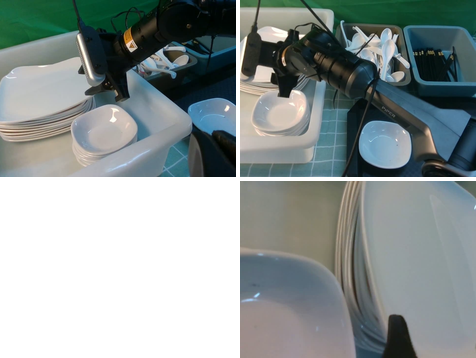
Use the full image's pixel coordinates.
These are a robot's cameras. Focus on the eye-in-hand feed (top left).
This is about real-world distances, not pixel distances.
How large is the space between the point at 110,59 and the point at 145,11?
0.550 m

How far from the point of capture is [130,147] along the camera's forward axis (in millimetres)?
329

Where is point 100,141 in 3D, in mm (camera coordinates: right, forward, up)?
(-36, 455, -110)

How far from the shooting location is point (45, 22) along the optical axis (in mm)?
702

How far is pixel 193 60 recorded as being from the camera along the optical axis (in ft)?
2.115

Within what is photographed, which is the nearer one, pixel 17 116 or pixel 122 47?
pixel 122 47

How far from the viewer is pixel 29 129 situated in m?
0.504

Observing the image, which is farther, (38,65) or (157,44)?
(38,65)

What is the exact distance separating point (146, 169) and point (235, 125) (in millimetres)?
266

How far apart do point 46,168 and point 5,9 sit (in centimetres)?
45.3

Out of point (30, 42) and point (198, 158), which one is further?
point (30, 42)

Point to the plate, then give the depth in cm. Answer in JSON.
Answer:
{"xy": [41, 91], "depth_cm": 59.0}

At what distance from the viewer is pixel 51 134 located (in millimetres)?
527

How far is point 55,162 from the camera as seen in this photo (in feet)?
1.625

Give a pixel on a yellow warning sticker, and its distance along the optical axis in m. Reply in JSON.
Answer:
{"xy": [131, 44], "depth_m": 0.363}

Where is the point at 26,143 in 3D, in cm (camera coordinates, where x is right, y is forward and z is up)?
(-22.6, 55.0, -13.6)

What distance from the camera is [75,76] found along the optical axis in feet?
2.075

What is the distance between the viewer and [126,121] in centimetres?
47.5

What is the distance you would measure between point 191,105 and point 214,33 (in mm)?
291
